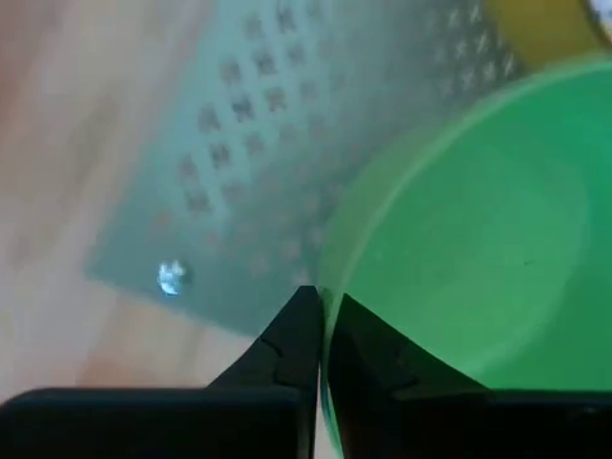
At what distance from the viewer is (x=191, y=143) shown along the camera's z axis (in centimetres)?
11.3

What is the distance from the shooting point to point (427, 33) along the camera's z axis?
0.142 meters

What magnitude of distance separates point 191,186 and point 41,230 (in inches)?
5.87

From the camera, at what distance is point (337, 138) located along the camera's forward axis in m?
0.130

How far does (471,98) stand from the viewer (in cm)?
15.0

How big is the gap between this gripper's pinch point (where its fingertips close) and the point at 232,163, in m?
0.047

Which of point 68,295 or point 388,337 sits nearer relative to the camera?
point 388,337

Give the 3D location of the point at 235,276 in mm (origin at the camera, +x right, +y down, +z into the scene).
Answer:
(-21, 13, 119)

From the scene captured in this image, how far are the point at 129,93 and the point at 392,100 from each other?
159mm

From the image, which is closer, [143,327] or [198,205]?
[198,205]

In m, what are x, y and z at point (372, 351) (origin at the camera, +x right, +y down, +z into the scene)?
(0.011, 0.021, 0.071)

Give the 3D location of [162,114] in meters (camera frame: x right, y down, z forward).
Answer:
(-0.083, -0.066, 0.235)

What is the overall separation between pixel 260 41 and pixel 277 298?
2.97 inches

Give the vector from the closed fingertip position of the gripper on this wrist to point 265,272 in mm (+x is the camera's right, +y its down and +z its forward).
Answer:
(-17, -7, 13)

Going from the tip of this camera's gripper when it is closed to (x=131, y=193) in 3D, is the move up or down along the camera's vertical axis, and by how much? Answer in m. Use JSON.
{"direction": "up", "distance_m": 0.029}

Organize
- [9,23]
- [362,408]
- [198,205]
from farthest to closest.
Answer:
[9,23] > [198,205] > [362,408]

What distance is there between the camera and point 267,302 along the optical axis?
123 mm

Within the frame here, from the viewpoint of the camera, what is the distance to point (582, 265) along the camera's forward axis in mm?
150

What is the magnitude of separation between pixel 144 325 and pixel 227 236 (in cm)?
14.9

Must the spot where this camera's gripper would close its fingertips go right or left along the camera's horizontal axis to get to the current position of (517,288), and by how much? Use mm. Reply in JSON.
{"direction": "right", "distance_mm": 68}

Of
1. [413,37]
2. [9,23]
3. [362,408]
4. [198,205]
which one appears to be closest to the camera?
[362,408]

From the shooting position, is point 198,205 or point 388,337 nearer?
point 388,337

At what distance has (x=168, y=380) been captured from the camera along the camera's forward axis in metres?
0.243

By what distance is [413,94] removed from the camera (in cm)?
14.1

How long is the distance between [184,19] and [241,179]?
0.168 metres

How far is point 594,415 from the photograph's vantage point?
0.121 feet

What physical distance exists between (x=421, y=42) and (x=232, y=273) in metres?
0.099
